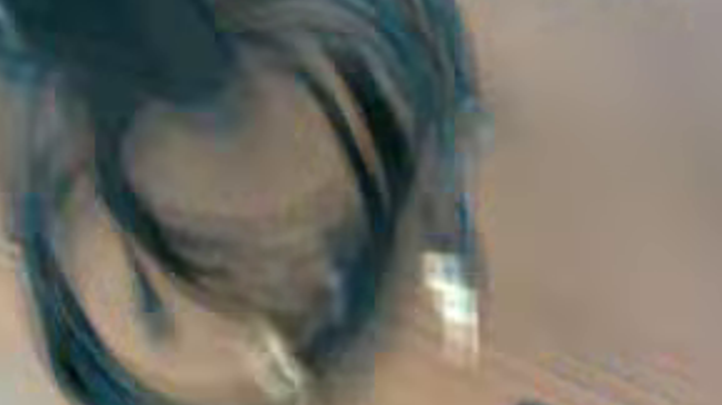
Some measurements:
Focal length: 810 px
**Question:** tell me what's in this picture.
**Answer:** a blurry close-up of dark, bluish looped cords with a couple of shiny, metallic-looking bits, on a plain tan surface.

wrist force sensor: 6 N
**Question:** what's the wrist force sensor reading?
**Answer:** 6 newtons

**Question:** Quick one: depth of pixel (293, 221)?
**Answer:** Around 43.7 cm.

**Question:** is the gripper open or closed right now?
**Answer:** can't tell, the gripper's fingers aren't clearly visible in this shot.

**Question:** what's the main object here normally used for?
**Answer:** it looks like a cable, which is normally used to carry power or data between devices.

